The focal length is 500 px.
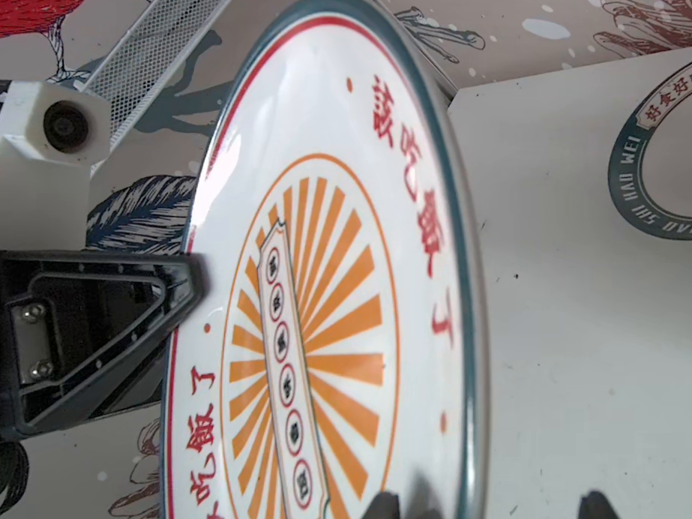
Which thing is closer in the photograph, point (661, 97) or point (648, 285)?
point (648, 285)

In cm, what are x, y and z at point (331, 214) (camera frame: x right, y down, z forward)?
(-0.2, -1.1, 13.7)

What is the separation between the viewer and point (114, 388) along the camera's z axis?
0.236 metres

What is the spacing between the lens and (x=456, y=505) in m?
0.072

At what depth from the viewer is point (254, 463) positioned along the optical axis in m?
0.168

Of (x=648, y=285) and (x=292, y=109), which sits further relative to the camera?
(x=648, y=285)

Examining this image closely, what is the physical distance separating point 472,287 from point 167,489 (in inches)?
6.97

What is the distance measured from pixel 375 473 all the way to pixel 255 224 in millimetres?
97

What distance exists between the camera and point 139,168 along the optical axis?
2.349 feet

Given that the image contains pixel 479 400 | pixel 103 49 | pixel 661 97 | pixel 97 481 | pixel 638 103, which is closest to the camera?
pixel 479 400

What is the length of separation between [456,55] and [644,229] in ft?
1.539

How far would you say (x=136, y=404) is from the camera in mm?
253

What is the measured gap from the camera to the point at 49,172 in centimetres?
26.8

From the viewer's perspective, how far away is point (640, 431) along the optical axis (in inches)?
11.59

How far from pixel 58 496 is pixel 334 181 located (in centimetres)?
74.3

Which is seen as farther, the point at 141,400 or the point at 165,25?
the point at 165,25

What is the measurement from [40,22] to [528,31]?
1.803ft

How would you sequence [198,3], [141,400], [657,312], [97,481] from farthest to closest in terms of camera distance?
[97,481], [198,3], [657,312], [141,400]

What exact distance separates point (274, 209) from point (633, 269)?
30.4 centimetres

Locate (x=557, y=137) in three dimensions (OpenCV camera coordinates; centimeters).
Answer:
(22.7, -12.4, 50.4)

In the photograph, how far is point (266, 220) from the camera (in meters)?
0.175

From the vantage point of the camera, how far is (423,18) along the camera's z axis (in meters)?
0.704

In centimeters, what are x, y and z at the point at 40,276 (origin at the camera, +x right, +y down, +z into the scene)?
(-11.1, 0.5, 23.5)
